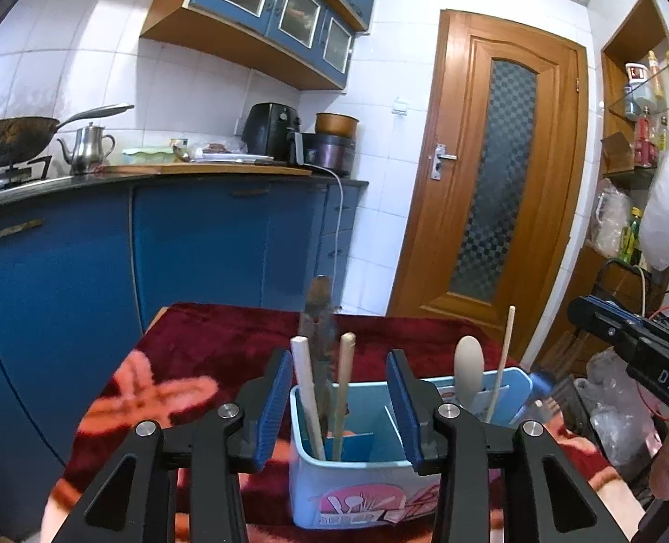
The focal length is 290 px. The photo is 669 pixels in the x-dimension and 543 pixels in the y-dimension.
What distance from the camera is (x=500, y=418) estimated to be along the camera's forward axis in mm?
207

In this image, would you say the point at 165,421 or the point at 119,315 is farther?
the point at 119,315

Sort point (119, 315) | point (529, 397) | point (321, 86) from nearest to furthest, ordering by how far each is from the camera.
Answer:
point (529, 397) → point (119, 315) → point (321, 86)

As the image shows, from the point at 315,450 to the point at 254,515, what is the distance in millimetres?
87

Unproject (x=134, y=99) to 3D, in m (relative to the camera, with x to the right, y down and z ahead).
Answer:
(-0.731, -0.632, 0.712)

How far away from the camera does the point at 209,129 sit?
1082 mm

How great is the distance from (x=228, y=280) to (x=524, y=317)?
1430 millimetres

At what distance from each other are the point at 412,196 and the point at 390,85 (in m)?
0.652

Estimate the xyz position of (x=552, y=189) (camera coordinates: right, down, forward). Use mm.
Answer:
(1070, -420, 1076)

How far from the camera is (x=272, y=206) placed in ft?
2.975

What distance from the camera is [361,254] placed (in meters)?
1.649

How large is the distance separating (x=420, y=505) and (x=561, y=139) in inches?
62.60

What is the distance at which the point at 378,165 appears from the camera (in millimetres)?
1474

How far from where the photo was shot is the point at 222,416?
71 millimetres

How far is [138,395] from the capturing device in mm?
224

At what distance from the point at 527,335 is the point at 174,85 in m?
2.071

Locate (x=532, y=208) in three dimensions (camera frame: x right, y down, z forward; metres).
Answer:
(0.970, -0.319, 1.147)

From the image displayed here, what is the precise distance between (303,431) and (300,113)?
5.906 feet

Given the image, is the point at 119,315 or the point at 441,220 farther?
the point at 441,220

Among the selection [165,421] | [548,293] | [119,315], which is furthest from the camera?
[548,293]

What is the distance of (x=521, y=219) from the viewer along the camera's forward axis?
1183 millimetres

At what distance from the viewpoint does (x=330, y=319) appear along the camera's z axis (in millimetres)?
154
